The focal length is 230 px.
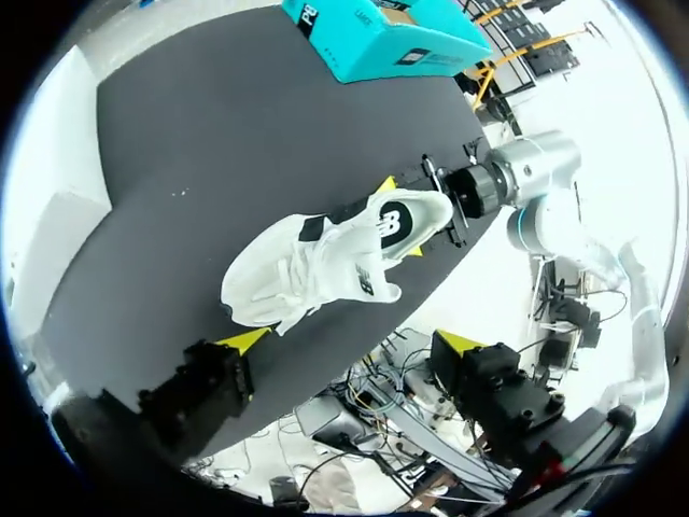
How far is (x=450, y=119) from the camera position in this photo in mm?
424

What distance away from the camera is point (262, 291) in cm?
22.0

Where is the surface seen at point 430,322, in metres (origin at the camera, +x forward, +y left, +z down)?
(1.393, -0.536, 0.455)

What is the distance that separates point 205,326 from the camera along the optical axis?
0.802ft

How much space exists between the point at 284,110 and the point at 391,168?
19.5cm

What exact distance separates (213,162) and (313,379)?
0.344m

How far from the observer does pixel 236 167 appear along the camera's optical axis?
25.6 cm

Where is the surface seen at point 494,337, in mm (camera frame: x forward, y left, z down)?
(1825, -1458, 839)

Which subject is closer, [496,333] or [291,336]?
[291,336]

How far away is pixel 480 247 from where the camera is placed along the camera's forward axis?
1.633m

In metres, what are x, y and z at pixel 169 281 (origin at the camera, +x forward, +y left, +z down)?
(0.224, 0.232, 0.036)

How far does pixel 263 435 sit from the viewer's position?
0.967 m

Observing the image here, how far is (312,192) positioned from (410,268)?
20.2 cm

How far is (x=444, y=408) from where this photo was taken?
1573 mm

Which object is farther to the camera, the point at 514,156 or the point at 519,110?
the point at 519,110

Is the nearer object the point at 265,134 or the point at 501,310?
the point at 265,134

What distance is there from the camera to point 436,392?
103.4 cm

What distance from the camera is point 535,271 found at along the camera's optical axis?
2.254 m

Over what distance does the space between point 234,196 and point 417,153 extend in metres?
0.318

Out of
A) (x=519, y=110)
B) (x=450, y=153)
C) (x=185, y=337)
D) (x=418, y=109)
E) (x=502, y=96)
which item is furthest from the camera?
(x=519, y=110)

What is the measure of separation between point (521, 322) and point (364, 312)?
288.7 centimetres

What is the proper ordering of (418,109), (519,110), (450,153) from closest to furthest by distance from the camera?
1. (418,109)
2. (450,153)
3. (519,110)

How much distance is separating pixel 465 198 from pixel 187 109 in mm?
410
